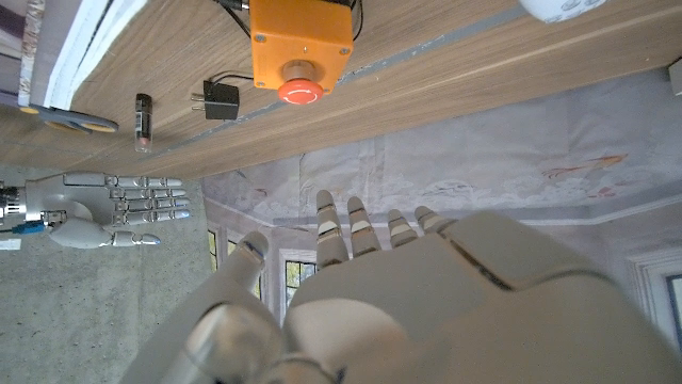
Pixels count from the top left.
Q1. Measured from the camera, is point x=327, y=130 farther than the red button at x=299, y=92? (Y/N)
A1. Y

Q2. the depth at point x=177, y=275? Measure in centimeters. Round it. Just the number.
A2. 91

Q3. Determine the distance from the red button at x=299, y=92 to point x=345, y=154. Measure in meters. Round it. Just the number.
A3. 0.43

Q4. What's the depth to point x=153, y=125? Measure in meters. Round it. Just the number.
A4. 0.44

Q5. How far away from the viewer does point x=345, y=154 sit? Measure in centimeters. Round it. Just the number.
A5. 62

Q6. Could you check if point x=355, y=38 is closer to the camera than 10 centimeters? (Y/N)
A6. N

